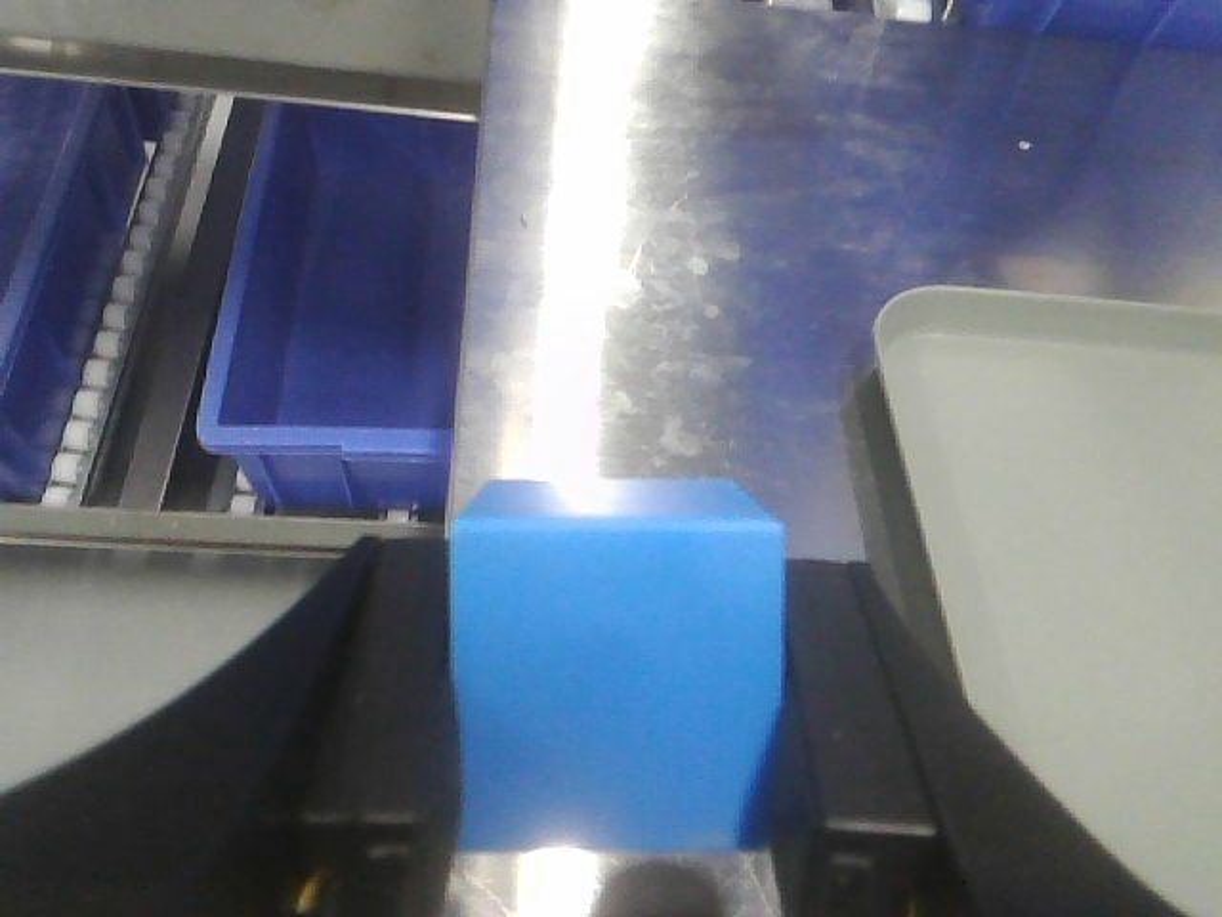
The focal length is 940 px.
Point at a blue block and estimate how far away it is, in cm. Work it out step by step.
Pixel: (617, 602)
Edges: (453, 665), (781, 665)
Size in the image = 781 - 453 = 328 px
True size: about 3.3 cm
Depth = focal length * true size / size in the image = 940 * 3.3 / 328 = 9.5 cm
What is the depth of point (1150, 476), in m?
0.328
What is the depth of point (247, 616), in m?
1.096
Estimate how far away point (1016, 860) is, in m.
0.067
